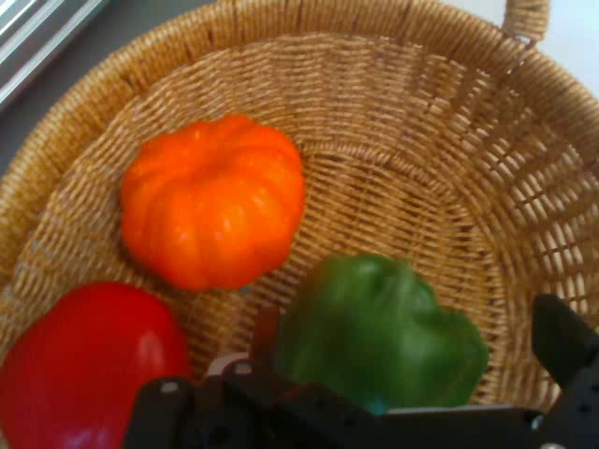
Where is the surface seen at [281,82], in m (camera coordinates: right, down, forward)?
(-0.009, -0.068, 0.275)

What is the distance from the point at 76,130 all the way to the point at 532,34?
18.6 centimetres

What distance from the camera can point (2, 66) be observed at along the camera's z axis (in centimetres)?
33.4

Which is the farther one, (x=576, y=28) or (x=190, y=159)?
(x=576, y=28)

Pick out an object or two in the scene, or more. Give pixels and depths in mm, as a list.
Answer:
- basket (441, 159): 280 mm
- orange pumpkin-shaped fruit (213, 202): 214 mm
- red pepper (90, 370): 200 mm
- green pepper (378, 331): 191 mm

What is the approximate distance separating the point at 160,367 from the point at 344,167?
0.135 m

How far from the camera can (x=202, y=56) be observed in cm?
25.2

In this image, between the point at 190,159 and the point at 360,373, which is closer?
the point at 360,373

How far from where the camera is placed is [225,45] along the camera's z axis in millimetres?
251

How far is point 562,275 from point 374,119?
113 mm

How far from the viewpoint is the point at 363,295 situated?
0.201 m

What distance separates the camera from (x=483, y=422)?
4.17 inches

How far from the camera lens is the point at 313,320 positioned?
0.678ft

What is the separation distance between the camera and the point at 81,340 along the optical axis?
8.05 inches

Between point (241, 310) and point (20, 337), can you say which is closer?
point (20, 337)

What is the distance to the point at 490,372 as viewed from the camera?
25.9 centimetres

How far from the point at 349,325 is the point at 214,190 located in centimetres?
7.2

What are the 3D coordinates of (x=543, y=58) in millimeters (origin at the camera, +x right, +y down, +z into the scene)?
(96, -66, 226)
